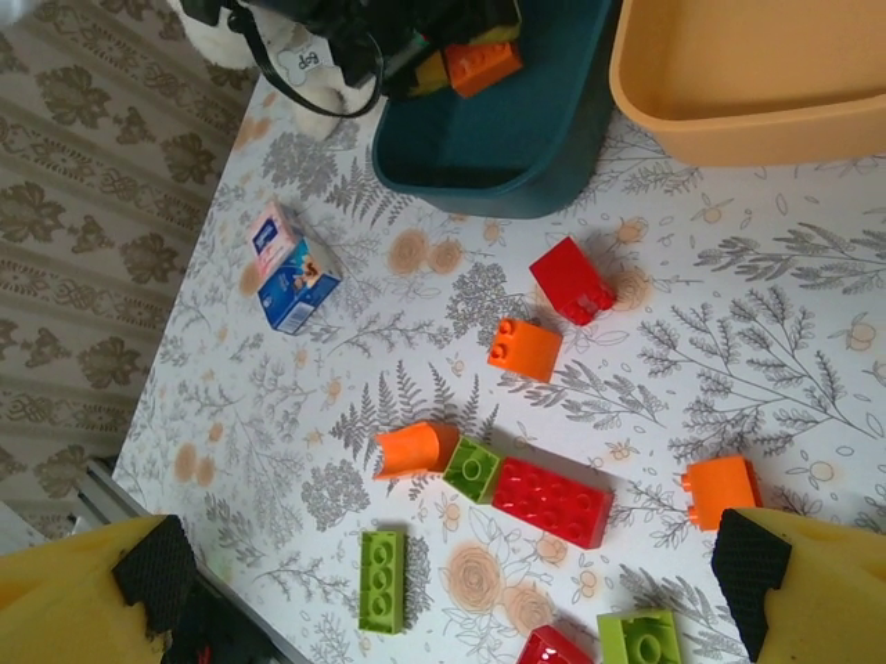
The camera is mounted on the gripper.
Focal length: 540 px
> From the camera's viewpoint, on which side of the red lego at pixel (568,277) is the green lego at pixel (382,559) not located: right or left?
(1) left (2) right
(2) right
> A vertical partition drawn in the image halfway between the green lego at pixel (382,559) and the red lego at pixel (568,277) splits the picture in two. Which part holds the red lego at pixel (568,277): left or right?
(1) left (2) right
(2) right
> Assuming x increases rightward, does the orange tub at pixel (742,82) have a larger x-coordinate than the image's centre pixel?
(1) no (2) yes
(2) yes
